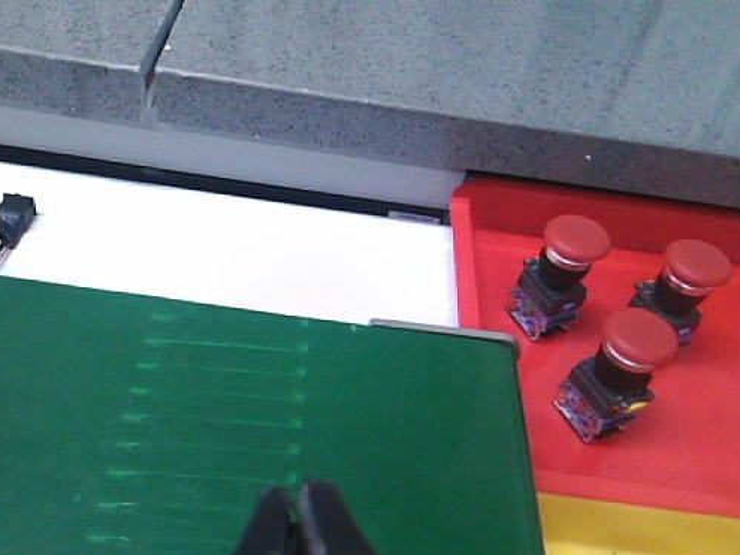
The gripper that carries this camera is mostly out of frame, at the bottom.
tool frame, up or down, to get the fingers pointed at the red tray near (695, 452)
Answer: Move down.
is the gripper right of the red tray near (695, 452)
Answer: no
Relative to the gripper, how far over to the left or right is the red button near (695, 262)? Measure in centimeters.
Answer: Maybe 22.4 cm to the right.
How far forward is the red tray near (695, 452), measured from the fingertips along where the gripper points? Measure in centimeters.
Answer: 28.1 cm or so.
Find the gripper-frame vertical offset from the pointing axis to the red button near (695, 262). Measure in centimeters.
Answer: The gripper should go 3.5 cm down.
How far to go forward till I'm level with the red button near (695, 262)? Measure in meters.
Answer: 0.314 m ahead.
